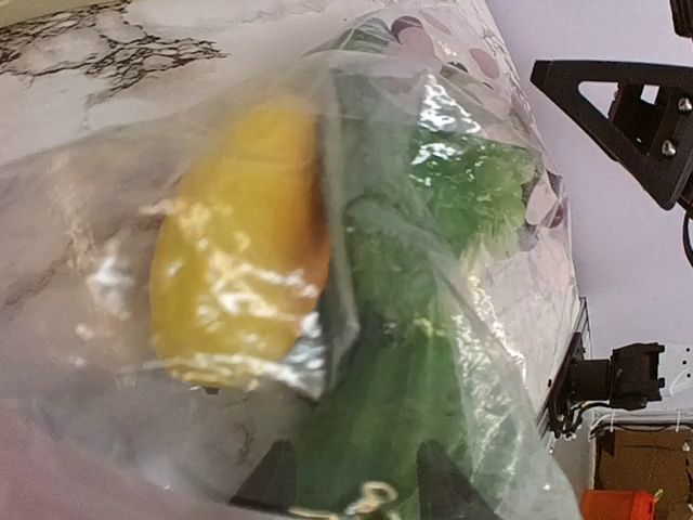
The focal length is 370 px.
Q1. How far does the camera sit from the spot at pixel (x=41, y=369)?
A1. Around 0.088 metres.

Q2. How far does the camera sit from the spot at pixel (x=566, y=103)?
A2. Around 0.132 metres.

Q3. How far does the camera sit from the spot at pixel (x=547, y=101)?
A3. Around 0.532 metres.

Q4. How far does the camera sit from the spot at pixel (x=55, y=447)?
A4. Around 0.085 metres.

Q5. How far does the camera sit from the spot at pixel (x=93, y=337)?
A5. Around 0.103 metres.

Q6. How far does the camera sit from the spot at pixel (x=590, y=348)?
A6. Around 0.620 metres.

